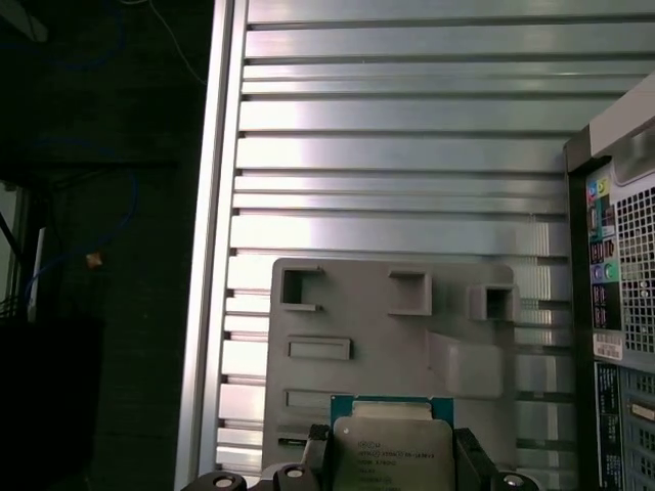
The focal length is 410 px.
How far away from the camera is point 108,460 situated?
3.883 ft

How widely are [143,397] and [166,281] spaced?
0.349 meters

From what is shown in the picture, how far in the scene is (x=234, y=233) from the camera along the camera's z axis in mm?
389

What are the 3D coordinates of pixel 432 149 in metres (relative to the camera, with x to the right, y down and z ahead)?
(0.099, -0.095, 0.379)

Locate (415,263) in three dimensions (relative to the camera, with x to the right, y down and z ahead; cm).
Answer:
(8.0, 1.1, 36.6)

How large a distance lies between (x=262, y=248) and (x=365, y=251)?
0.098 metres

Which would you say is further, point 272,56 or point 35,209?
point 35,209

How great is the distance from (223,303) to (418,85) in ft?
0.913

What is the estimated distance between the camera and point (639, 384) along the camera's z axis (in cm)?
28.6

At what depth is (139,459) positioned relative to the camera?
118.3 centimetres

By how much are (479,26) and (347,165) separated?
0.188 meters

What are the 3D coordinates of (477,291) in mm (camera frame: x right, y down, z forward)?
(123, 32, 329)

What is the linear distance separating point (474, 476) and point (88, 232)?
4.606 ft

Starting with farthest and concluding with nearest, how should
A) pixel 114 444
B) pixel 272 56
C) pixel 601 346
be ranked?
pixel 114 444
pixel 272 56
pixel 601 346

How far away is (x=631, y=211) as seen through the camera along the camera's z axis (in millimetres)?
287

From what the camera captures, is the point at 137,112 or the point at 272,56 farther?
the point at 137,112

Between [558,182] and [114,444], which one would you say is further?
[114,444]

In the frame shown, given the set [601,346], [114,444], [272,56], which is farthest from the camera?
[114,444]

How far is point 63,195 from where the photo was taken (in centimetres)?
129.3

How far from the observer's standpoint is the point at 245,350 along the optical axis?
1.223 ft

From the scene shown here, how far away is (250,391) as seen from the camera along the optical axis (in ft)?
1.206

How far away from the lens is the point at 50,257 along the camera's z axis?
1270 mm

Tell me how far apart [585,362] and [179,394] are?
114.7 centimetres
